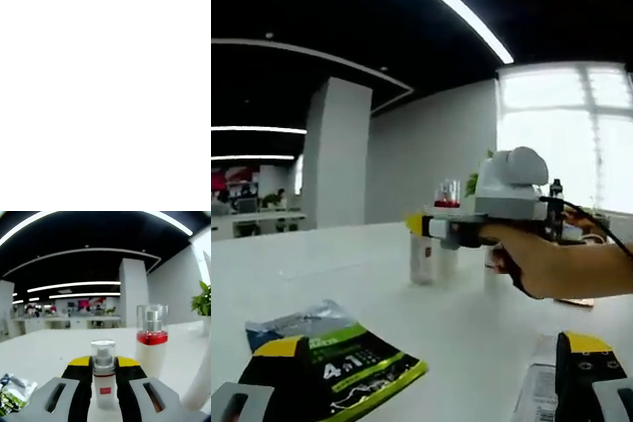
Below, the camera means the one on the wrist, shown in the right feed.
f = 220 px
From the lens, point (549, 156) is about 77.1 inches away.
Measured from the camera, point (542, 404) is 2.7 inches away.
Point (558, 238) sits deeper in the scene than point (542, 166), by 20.4 inches.
The estimated depth of point (342, 204) from the camera is 102.4 inches.
The 3D distance between point (558, 238) and point (542, 166) comes to 26.1 inches.
Point (528, 238) sits 7.4 inches from the camera.
